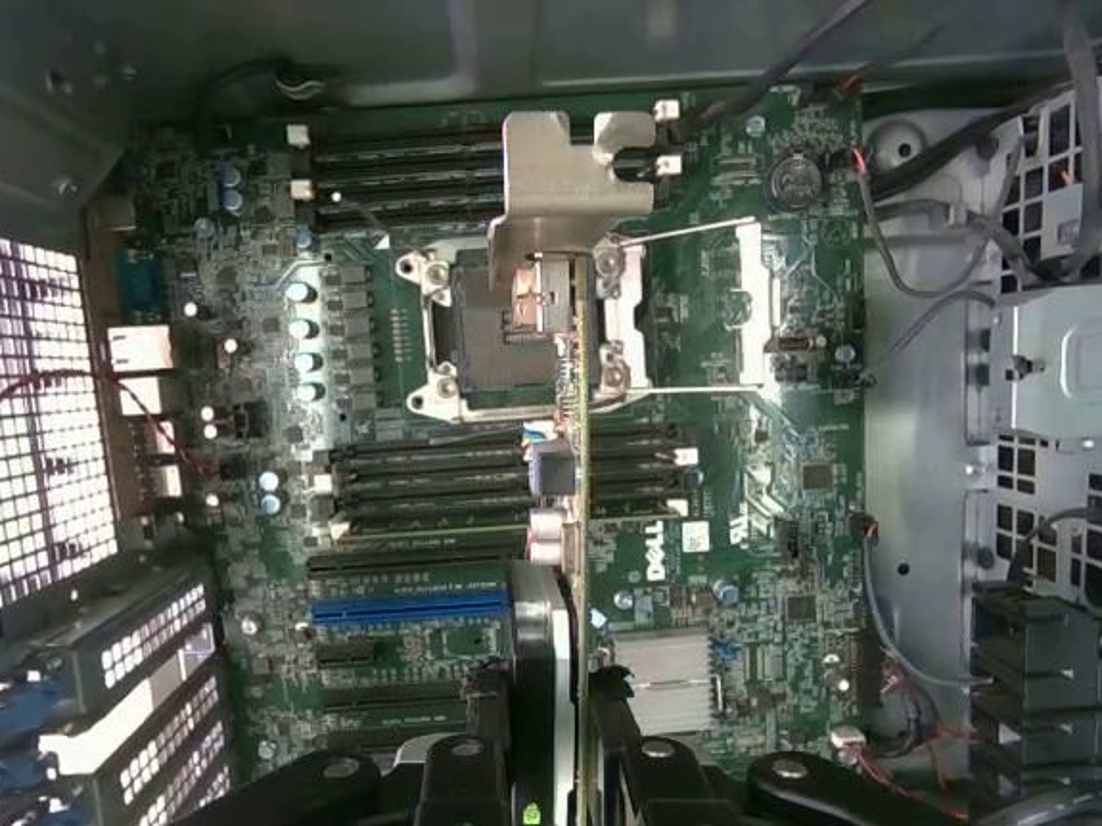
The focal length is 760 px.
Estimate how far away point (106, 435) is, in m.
0.284
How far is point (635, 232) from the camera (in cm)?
31.0
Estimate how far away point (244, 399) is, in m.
0.318
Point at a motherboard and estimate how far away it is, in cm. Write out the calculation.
Position in the image: (368, 401)
Opposite edges: (139, 447), (861, 425)
Apparent size = sqrt((861 - 139)**2 + (447 - 425)**2) = 722 px
True size ~ 30.2 cm
Depth = focal length * true size / apparent size = 760 * 30.2 / 722 = 31.8 cm
